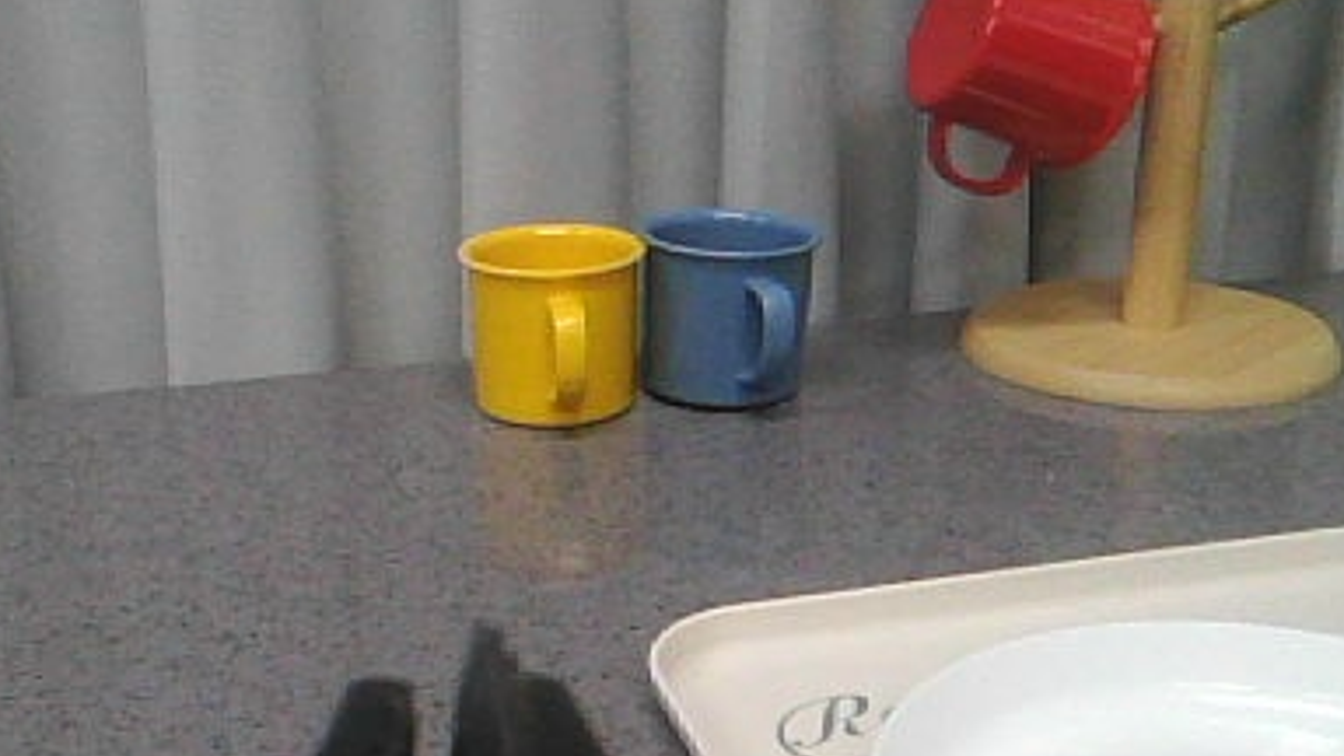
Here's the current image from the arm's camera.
To widen the gap between the red mug at (1027, 50) and the yellow mug at (551, 285) by moving only the yellow mug at (551, 285), should it be shoved right or left in the image?

left

If a crop mistakenly cut the wooden mug tree out of the photo, which half was removed, right or left?

right

Which way should a virtual pan shift the view, left or right, so that the wooden mug tree drifts toward the centre?

right

Suppose the red mug at (1027, 50) moved straight down the image without any sideways drift. Would it end up in the left half of the frame?

no

